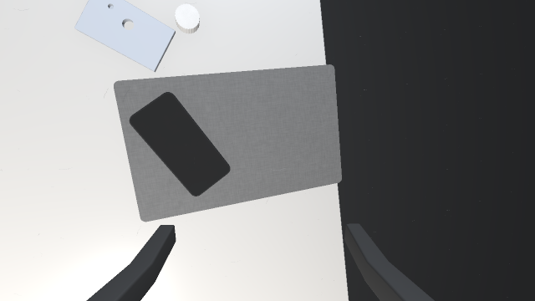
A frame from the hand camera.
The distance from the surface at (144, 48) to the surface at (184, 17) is 3 inches.
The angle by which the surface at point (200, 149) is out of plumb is 90°.
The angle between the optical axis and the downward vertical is 17°.
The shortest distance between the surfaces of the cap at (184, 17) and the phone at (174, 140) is 4 inches.
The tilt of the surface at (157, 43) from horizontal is 0°.
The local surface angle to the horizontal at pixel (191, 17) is 0°.
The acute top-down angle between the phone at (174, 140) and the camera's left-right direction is 54°.
